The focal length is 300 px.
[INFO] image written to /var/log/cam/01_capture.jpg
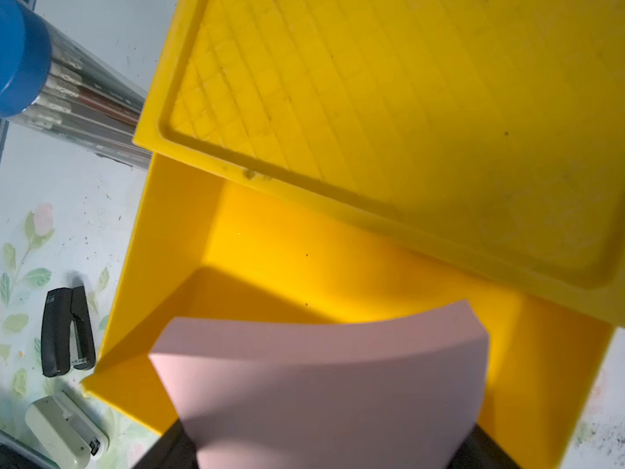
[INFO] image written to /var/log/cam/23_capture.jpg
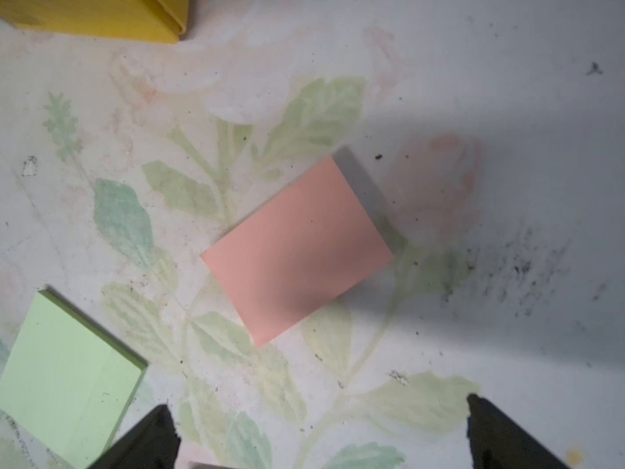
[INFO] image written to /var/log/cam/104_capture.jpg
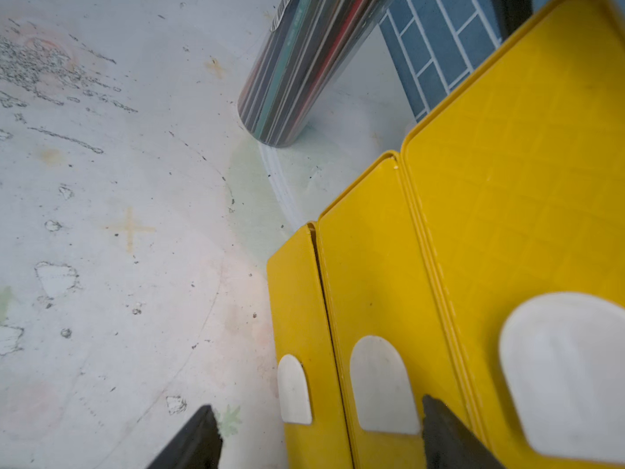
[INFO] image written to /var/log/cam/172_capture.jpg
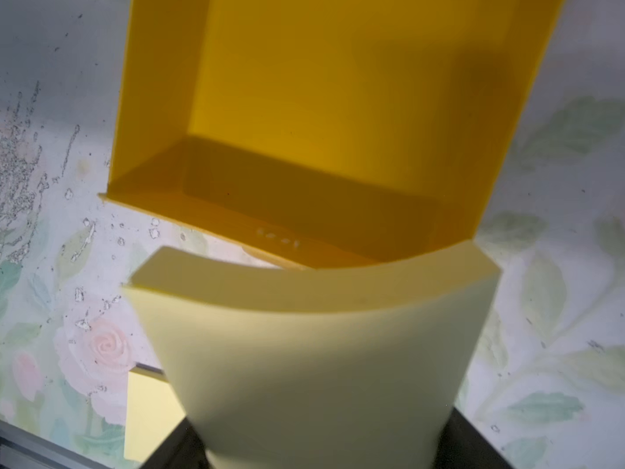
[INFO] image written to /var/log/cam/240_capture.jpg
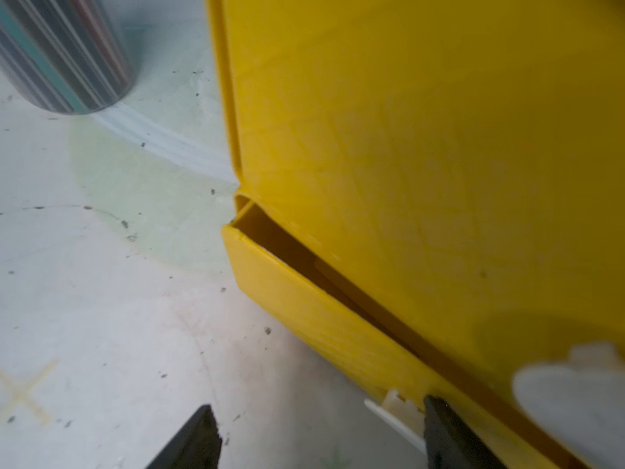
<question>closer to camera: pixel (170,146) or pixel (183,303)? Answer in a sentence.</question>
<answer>In the comparison between pixel (170,146) and pixel (183,303), the closer to the camera is pixel (183,303).</answer>
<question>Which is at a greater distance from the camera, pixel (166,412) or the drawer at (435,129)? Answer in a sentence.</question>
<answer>Between pixel (166,412) and the drawer at (435,129), the one lying at greater depth is pixel (166,412).</answer>
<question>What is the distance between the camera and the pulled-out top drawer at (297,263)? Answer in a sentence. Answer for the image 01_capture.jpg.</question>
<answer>The z-distance from the camera to the pulled-out top drawer at (297,263) is 7.2 inches.</answer>
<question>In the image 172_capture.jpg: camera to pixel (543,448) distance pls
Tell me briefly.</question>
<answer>The distance between the lens and pixel (543,448) is 7.5 inches.</answer>
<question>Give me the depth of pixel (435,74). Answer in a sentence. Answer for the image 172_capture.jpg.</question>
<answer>The estimated depth of pixel (435,74) from the camera is 7.1 inches.</answer>
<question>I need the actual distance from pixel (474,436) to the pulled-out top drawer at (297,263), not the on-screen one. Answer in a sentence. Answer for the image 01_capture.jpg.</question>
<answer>Between pixel (474,436) and the pulled-out top drawer at (297,263), the distance is 4.8 inches.</answer>
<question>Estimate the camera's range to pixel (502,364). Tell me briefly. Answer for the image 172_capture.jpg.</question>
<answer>Judging by eye, pixel (502,364) is 7.5 inches from the camera.</answer>
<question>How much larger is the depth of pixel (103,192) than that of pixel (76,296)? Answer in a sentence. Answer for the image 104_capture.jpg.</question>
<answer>Subtracting the depth of pixel (76,296) from that of pixel (103,192) gives 1.2 inches.</answer>
